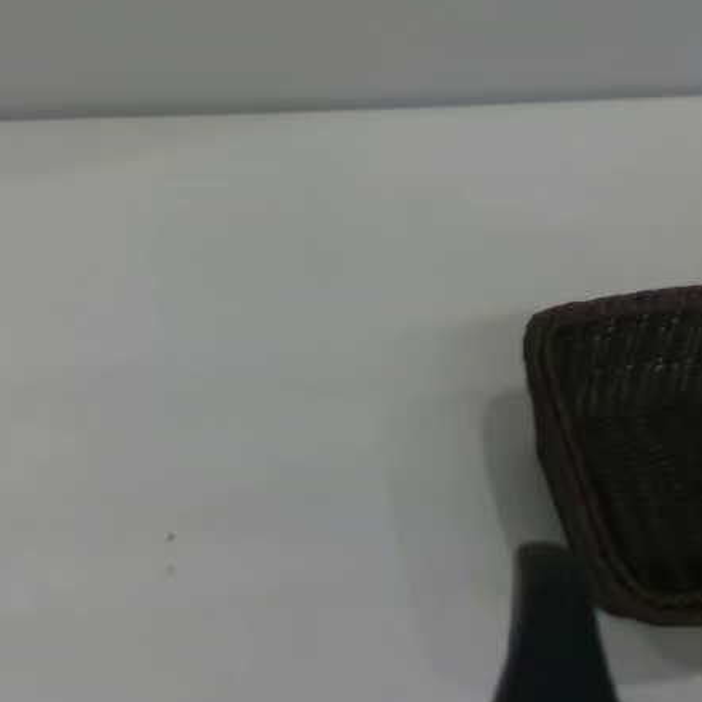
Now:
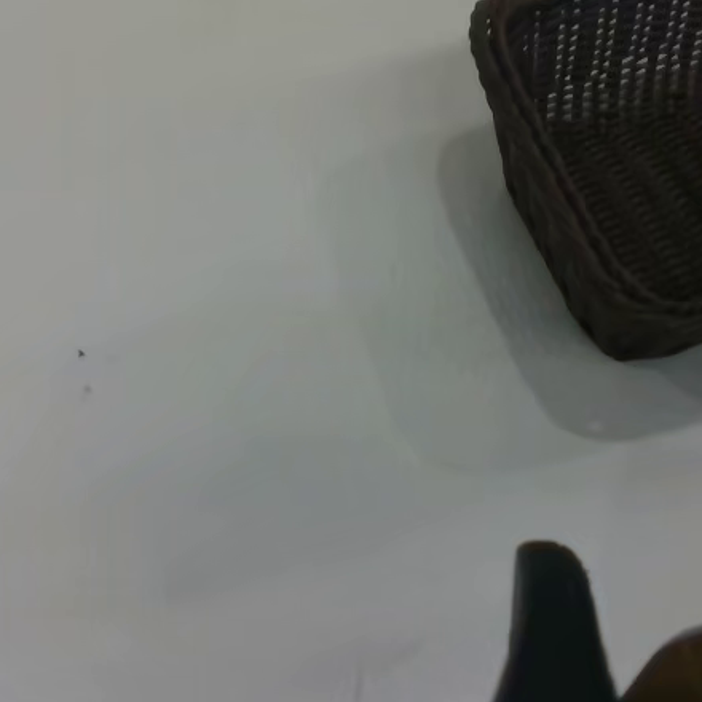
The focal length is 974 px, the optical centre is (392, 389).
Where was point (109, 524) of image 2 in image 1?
[173, 693]
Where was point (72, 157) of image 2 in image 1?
[187, 368]
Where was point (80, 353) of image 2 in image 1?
[170, 539]
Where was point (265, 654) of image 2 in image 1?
out of view
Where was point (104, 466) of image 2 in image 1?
[176, 642]
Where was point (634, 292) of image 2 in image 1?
[624, 583]
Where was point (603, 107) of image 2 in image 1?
[624, 395]
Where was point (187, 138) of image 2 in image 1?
[281, 364]
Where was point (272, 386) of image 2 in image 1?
[321, 592]
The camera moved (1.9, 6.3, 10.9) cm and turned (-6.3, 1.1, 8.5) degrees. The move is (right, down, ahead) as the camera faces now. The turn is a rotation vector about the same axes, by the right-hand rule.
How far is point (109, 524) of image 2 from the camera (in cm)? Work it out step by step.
Same point in image 1: (173, 693)
Lens distortion: small
With the camera's turn undone = (173, 693) rotated by (6.3, -1.1, -8.5) degrees = (198, 610)
Shift in x = 198 - 109 = 89 px
Pixels from centre = 198 - 392 = -194 px
Depth = (focal length * move right - pixels from centre * move ahead) / shift = (974 * 1.9 - (-194) * 10.9) / 89 = (1850.6 - (-2114.6)) / 89 = 3965.2 / 89 = 44.6 cm
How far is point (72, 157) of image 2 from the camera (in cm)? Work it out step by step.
Same point in image 1: (187, 368)
Lens distortion: small
With the camera's turn undone = (187, 368) rotated by (6.3, -1.1, -8.5) degrees = (157, 293)
Shift in y = 293 - 157 = 136 px
Pixels from centre = 293 - 389 = -96 px
Depth = (focal length * move down - pixels from centre * move ahead) / shift = (974 * 6.3 - (-96) * 10.9) / 136 = (6136.2 - (-1046.4)) / 136 = 7182.6 / 136 = 52.8 cm
